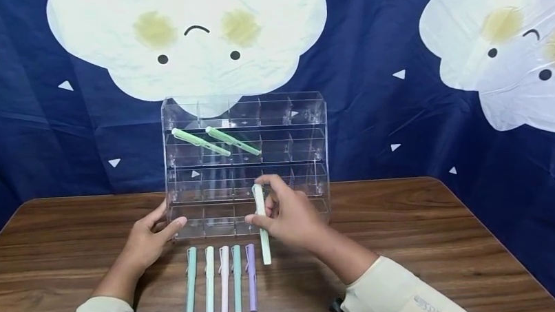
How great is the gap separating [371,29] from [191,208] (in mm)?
544

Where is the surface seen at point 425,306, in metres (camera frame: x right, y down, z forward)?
(0.175, 0.197, 0.408)

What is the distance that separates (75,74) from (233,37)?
0.29m

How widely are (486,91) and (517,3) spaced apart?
7.01 inches

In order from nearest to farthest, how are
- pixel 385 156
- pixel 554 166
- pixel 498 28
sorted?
pixel 554 166
pixel 498 28
pixel 385 156

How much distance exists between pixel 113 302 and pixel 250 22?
0.54 meters

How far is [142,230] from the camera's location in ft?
1.80

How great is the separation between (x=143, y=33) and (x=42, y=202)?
0.51 metres

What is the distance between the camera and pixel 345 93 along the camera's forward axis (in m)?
0.68

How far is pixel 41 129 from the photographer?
608 mm

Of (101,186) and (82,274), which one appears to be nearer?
(82,274)

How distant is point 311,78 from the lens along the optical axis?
636mm

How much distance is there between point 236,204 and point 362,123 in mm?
341

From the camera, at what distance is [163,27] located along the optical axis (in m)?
0.55

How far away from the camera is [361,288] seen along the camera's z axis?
429 mm

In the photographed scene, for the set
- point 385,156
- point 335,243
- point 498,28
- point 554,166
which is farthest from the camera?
point 385,156

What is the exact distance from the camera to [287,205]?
1.565 ft

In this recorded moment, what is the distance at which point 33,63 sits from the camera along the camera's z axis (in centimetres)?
52.8

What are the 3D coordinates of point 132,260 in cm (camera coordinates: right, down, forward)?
(-23.3, 18.4, 50.7)

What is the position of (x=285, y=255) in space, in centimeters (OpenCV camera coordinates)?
(1.4, 21.0, 63.2)

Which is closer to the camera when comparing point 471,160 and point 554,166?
point 554,166

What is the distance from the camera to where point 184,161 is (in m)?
0.72

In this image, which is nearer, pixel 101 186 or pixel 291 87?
pixel 291 87
